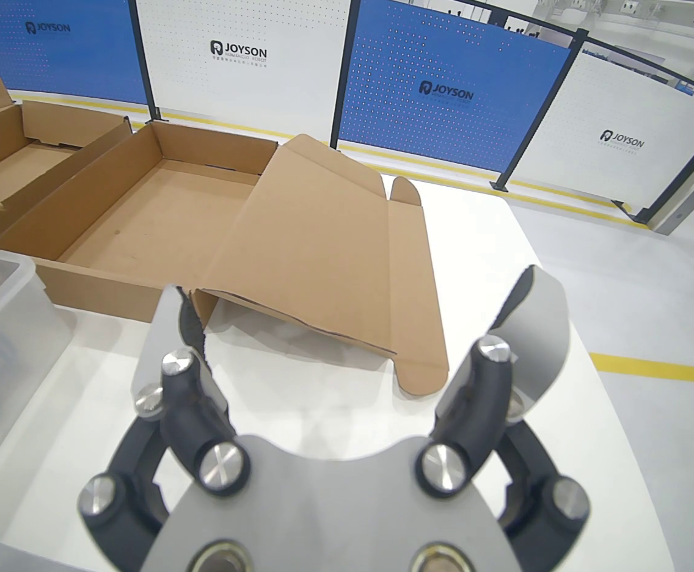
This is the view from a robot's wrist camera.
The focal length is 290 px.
Depth of the point at (261, 428) from the viewer?
(a) 0.125 m (b) 0.254 m
Answer:
b
Compared with the point at (567, 60), is the point at (325, 356) closer to the camera?
(a) No (b) Yes
Answer:
b
Can you see whether the point at (275, 350) or the point at (437, 59) is farther from the camera?
(a) the point at (437, 59) (b) the point at (275, 350)
Answer:
a
How far does the point at (325, 356) sit from the point at (219, 17)?
(a) 2.500 m (b) 5.095 m (c) 1.227 m (d) 0.602 m
Answer:
a
